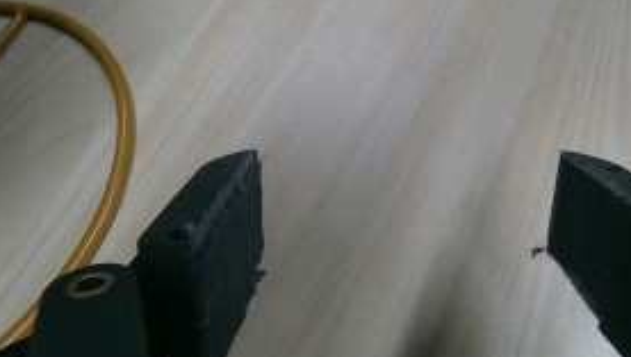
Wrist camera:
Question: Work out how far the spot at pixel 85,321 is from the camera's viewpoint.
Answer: 6.4 centimeters

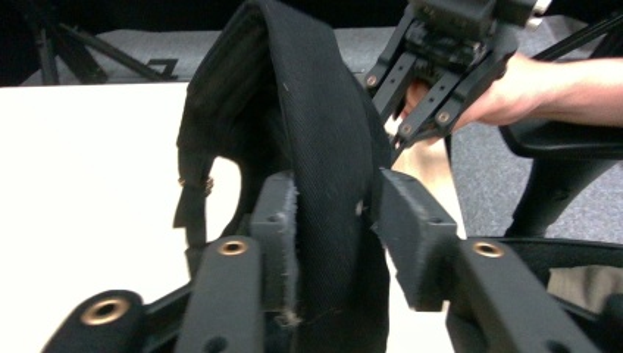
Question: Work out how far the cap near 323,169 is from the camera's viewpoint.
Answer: 9.6 centimeters

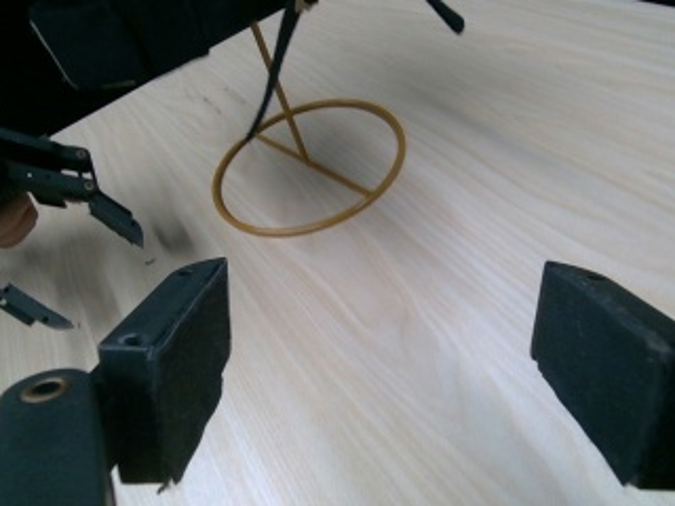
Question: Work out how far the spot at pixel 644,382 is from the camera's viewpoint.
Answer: 6.7 centimeters

